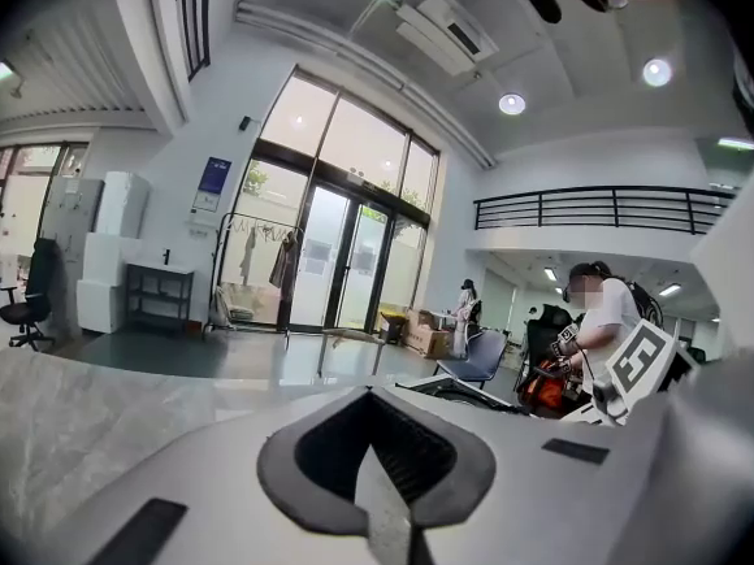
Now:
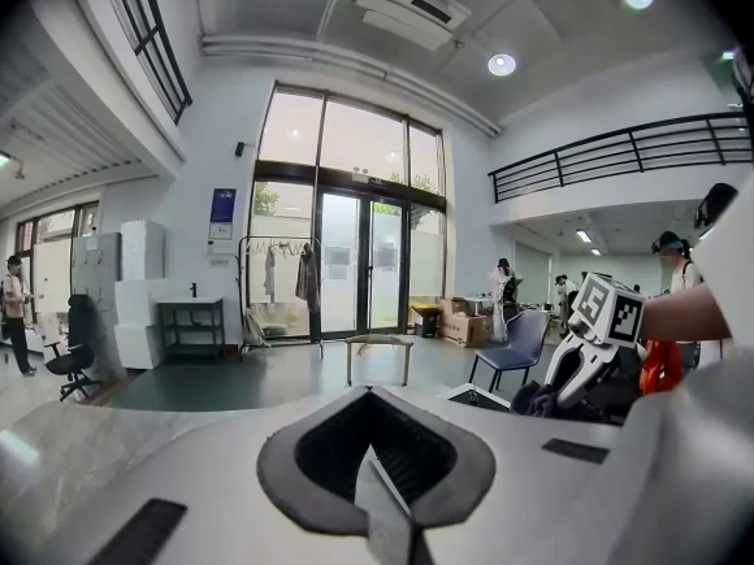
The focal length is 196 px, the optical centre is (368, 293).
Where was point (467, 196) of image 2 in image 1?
[450, 218]
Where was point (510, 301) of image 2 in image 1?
[473, 322]
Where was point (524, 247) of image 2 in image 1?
[493, 275]
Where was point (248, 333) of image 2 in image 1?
[215, 311]
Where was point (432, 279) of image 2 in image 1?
[403, 290]
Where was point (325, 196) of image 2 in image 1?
[317, 189]
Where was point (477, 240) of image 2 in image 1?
[452, 261]
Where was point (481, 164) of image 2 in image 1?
[469, 191]
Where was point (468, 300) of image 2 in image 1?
[434, 315]
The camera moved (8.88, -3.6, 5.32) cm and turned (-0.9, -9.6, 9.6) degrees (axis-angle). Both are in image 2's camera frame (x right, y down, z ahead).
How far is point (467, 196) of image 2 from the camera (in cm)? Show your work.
Match in image 1: (450, 218)
Lens distortion: too large to triangulate
Depth ~ 337.5 cm
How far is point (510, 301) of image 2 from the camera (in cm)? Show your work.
Match in image 1: (473, 322)
Lens distortion: too large to triangulate
Depth ~ 296.6 cm
